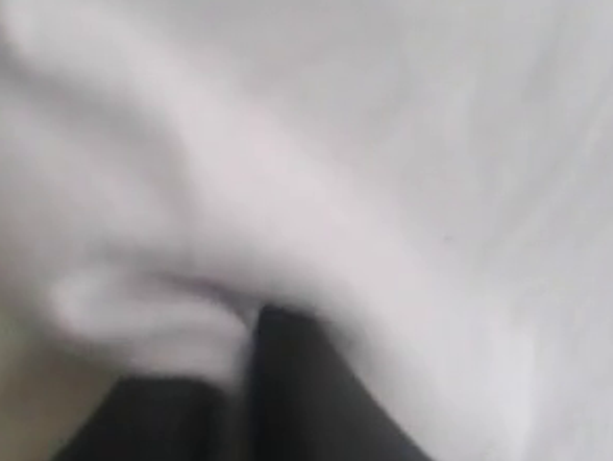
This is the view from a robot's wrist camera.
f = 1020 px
viewer distance to the surface at [163, 134]: 0.10 metres
more distant: the surface at [130, 178] or the surface at [522, 115]: The surface at [522, 115]
the surface at [263, 245] distance from viewpoint: 0.12 metres
the surface at [309, 259] vs the surface at [53, 259] depth delta: 0.02 metres
the surface at [484, 368] depth from viewpoint: 0.17 metres
